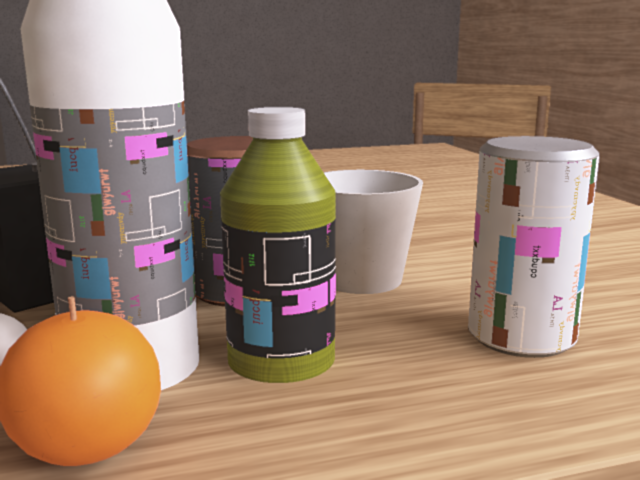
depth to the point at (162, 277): 0.355 metres
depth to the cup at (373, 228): 0.481 metres
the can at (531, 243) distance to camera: 0.382 metres
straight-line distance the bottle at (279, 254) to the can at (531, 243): 0.141 metres
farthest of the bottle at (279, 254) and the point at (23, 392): the bottle at (279, 254)
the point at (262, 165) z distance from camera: 0.354 metres
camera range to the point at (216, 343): 0.425 metres
